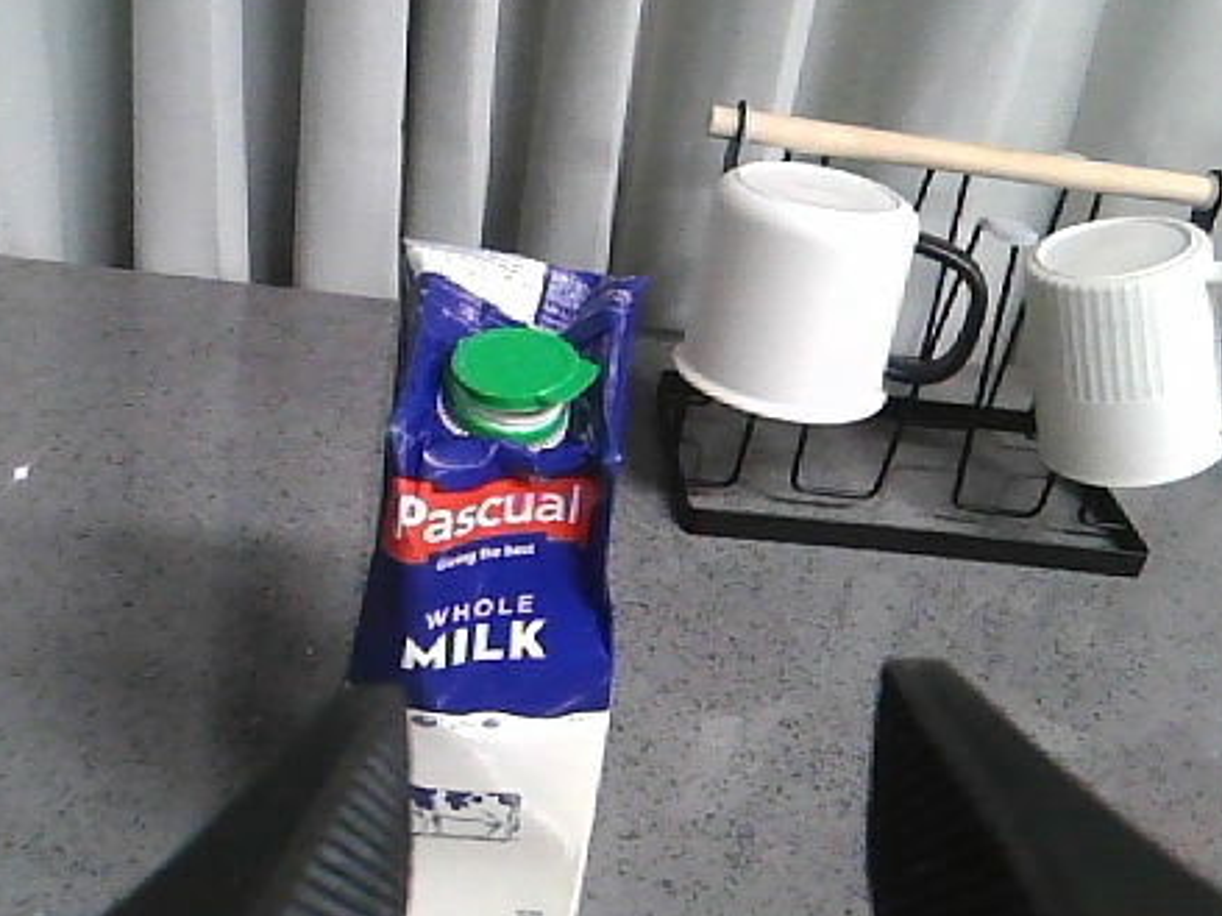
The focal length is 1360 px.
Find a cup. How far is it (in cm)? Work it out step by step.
Position in the image: (1120, 321)
Edges: (1159, 218), (1159, 483)
Apparent size = 483 - 218 = 265 px
Real size ≈ 11.6 cm
Depth = focal length · real size / apparent size = 1360 · 11.6 / 265 = 59.5 cm
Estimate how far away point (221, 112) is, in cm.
70.4
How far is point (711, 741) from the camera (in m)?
0.51
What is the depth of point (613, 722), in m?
0.51
